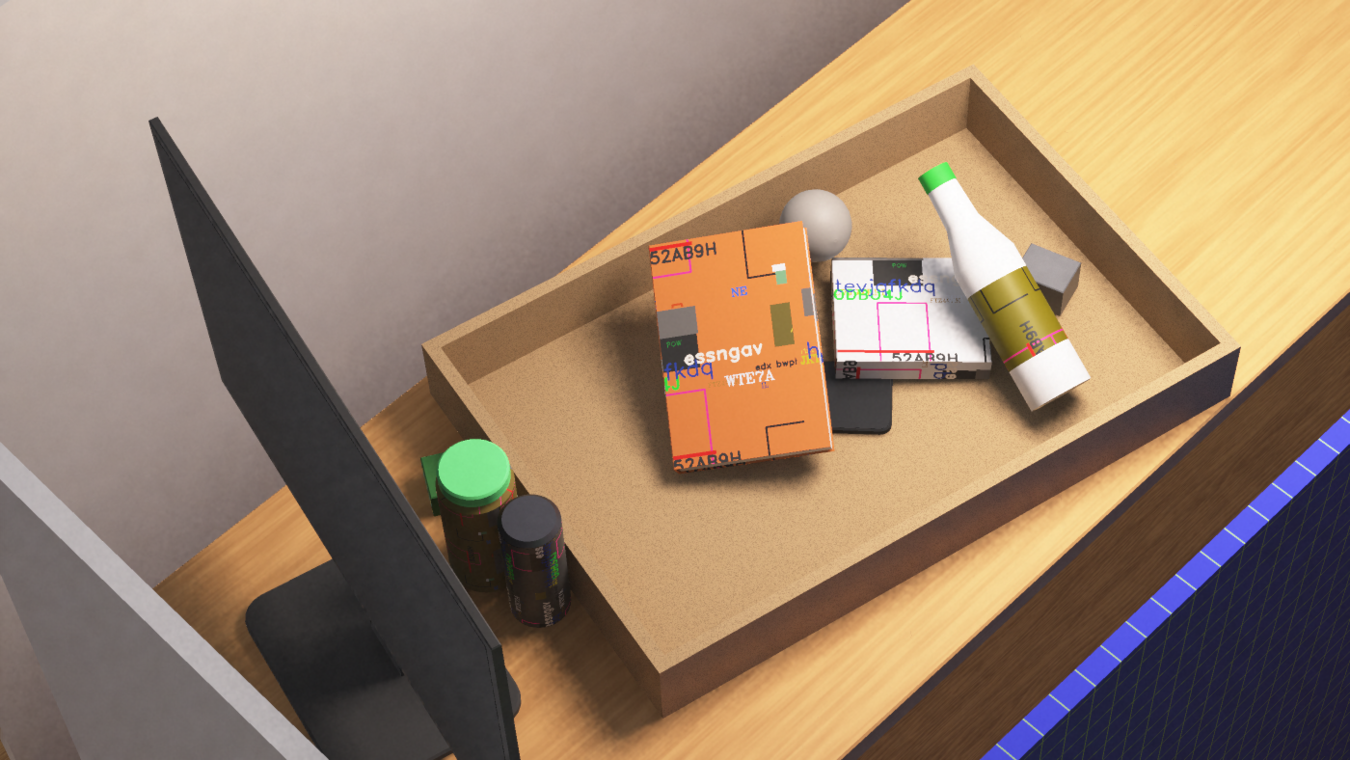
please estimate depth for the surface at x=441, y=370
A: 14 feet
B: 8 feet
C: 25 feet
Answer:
B
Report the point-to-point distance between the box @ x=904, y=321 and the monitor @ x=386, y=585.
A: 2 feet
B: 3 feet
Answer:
A
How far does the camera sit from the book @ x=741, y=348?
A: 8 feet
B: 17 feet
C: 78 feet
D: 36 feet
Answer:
A
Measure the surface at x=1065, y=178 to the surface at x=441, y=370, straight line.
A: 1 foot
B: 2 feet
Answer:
B
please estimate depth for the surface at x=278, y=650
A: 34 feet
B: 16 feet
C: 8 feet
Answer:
C
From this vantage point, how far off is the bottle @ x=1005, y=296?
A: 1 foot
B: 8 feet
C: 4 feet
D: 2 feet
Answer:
B
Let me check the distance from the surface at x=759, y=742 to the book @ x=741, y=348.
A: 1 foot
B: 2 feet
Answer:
A
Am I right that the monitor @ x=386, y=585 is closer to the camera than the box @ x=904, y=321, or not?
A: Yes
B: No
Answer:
A
